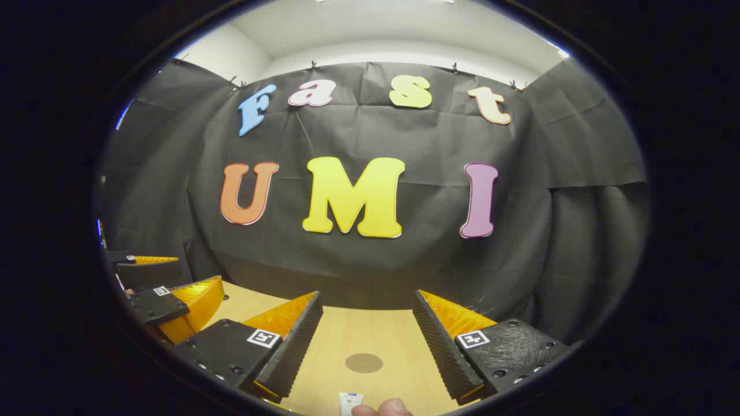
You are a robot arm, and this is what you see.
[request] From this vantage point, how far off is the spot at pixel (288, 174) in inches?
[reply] 25.5
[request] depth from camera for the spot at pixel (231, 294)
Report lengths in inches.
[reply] 20.1
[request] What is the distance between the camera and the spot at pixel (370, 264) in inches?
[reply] 24.0
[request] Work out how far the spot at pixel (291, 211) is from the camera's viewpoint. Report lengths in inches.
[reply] 25.1
